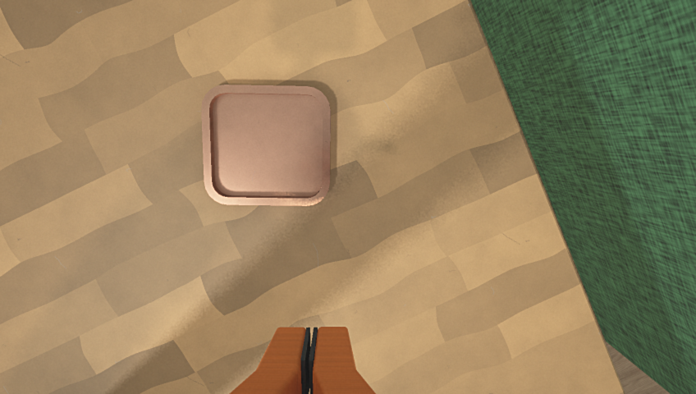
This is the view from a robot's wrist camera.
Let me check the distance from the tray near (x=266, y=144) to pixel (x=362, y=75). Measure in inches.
~3.9 inches
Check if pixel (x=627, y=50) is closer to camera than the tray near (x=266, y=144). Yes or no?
No
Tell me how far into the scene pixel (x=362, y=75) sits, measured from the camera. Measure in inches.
~14.3 inches
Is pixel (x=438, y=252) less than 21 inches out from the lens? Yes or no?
Yes
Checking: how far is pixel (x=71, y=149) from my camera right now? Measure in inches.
~14.5 inches
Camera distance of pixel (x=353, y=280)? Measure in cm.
~39.1 centimetres
